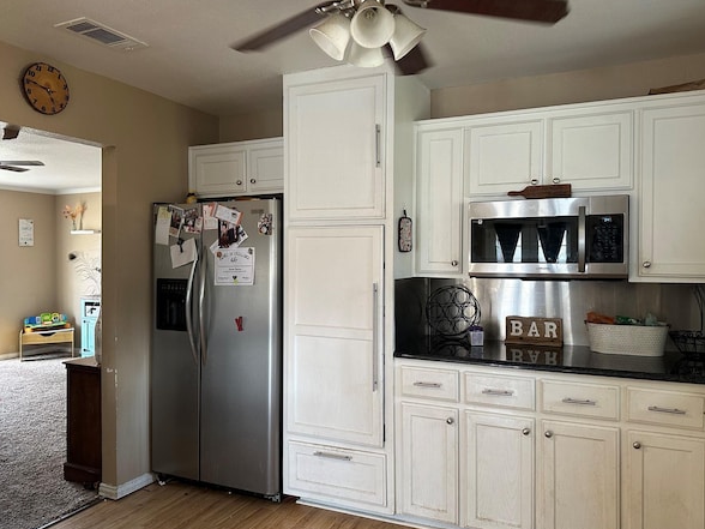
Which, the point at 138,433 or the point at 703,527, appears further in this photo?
the point at 138,433

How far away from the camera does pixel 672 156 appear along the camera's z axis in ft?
8.00

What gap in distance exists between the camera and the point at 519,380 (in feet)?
8.05

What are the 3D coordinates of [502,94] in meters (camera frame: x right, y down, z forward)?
(0.87, -0.99, 3.06)

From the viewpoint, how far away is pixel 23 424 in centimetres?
443

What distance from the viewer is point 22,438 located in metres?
4.08

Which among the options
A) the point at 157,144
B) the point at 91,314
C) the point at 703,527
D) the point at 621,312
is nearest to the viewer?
the point at 703,527

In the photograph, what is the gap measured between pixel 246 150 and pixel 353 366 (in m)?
1.53

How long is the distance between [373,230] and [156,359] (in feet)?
5.22

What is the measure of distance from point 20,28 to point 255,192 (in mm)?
1443

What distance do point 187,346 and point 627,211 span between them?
8.10ft

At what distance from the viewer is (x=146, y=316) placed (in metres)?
3.29

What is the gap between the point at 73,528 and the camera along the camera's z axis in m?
2.78

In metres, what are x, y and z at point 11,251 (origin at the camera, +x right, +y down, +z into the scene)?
(-4.56, -0.18, 7.22)

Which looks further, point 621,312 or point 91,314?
point 91,314

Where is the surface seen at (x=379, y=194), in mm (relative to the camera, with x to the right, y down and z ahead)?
(139, -356, 2723)

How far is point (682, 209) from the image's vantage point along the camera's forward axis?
2.43 m

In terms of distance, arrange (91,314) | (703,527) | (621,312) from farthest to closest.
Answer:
(91,314) > (621,312) > (703,527)

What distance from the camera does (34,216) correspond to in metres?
7.55

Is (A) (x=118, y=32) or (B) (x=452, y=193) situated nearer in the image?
(A) (x=118, y=32)

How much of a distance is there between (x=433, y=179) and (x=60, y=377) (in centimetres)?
531

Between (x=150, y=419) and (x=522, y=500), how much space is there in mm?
2203

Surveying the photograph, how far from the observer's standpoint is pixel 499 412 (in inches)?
98.2
